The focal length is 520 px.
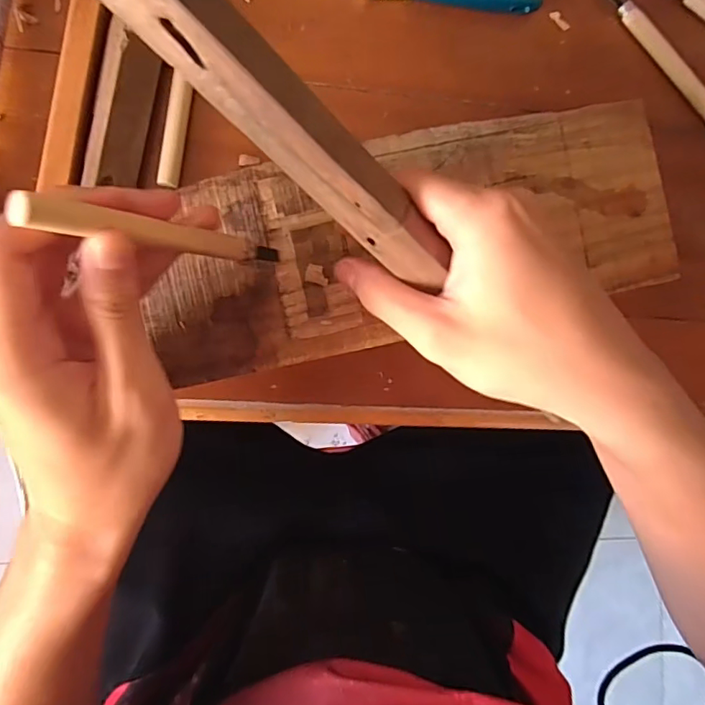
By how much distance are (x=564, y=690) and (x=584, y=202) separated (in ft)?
1.22

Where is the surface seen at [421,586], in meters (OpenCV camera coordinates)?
(0.050, 0.171, 0.409)

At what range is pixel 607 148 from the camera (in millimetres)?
307

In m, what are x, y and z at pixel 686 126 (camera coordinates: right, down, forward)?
(0.230, -0.159, 0.362)

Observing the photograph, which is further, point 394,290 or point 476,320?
point 394,290

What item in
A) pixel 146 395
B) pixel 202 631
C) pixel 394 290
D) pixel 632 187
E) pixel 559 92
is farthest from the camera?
pixel 202 631

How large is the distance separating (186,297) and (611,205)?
0.25 m

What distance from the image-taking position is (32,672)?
0.738ft

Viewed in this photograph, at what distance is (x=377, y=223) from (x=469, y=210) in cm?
3.7

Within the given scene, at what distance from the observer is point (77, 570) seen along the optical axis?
213 mm

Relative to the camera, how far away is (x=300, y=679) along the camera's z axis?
12.81 inches

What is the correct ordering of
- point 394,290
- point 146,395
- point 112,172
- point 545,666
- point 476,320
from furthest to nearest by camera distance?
point 545,666 > point 112,172 > point 394,290 > point 476,320 > point 146,395

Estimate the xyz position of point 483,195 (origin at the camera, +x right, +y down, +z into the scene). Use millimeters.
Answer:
(52, -65, 209)

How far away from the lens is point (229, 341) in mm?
272

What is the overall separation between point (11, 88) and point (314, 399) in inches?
9.93

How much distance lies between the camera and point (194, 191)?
0.871 ft

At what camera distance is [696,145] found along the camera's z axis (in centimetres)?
36.6

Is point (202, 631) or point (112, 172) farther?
point (202, 631)

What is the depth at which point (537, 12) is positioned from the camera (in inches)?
13.30

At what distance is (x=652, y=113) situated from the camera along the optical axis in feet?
1.18

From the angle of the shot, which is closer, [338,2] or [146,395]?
[146,395]

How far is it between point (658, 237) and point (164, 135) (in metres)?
0.30

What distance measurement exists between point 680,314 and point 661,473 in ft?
0.64
